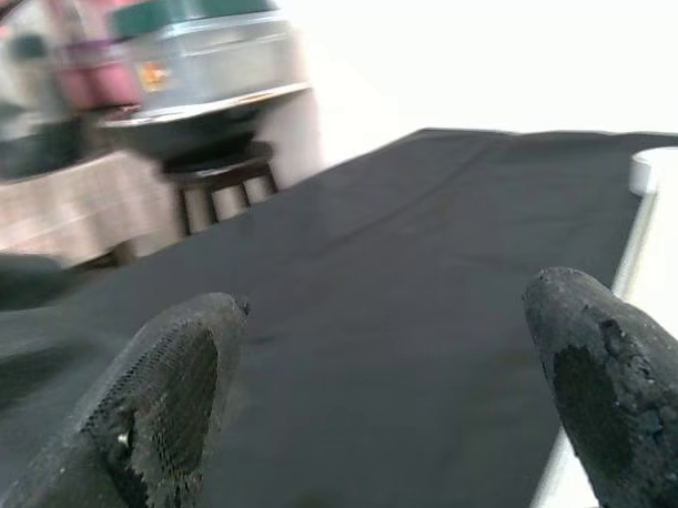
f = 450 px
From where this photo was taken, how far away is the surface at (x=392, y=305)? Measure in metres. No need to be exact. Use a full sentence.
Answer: The surface at (x=392, y=305) lies at roughly 0.32 metres from the camera.
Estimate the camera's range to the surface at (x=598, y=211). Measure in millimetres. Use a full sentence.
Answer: The range from the camera to the surface at (x=598, y=211) is 402 millimetres.
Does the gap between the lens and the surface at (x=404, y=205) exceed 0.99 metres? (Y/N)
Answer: N
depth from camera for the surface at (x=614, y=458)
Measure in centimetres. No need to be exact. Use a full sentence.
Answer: In camera coordinates, the surface at (x=614, y=458) has a depth of 7 centimetres.
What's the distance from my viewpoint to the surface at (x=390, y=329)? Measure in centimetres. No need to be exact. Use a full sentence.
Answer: The range from the camera to the surface at (x=390, y=329) is 30 centimetres.
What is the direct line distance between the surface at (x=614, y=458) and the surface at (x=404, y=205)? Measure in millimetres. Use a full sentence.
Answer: As the crow flies, the surface at (x=614, y=458) to the surface at (x=404, y=205) is 429 millimetres.
